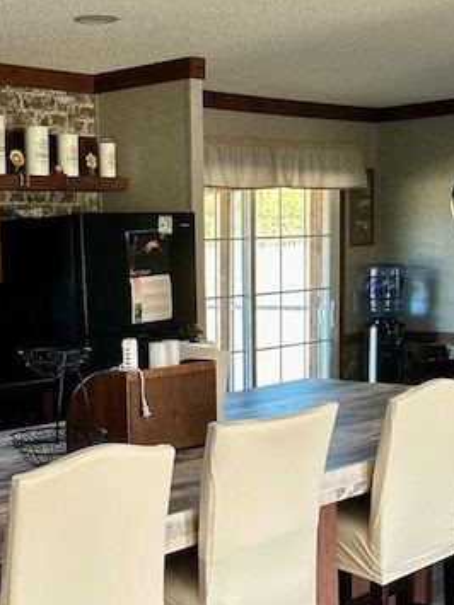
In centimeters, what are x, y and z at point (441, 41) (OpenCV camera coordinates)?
(105, -128, 553)

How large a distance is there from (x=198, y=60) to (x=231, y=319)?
2046 mm

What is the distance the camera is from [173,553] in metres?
2.43

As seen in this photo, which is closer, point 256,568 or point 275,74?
point 256,568

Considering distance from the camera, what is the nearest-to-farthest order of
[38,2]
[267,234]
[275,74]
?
[38,2] → [275,74] → [267,234]

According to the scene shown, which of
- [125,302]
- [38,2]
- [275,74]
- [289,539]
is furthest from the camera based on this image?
[275,74]

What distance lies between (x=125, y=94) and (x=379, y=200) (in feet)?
9.67

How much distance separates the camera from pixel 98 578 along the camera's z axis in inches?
78.6

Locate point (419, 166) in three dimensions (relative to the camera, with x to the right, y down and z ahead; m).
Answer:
(1.39, -0.98, 8.02)

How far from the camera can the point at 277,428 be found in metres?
2.34

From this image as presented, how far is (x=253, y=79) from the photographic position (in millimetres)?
6385

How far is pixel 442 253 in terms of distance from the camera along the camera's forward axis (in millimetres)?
7918

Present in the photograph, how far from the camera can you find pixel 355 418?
350 cm

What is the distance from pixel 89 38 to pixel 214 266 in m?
2.30

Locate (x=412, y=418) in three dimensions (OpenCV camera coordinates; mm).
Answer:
(486, 311, 2824)

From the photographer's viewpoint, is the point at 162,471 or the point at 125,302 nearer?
the point at 162,471

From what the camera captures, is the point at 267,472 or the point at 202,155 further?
the point at 202,155

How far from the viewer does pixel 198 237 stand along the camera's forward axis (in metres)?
5.73

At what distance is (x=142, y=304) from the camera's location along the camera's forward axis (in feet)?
17.5

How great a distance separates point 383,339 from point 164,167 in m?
2.70

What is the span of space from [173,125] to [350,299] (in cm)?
286

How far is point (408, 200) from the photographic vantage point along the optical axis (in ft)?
26.5

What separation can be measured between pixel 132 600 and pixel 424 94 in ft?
19.6
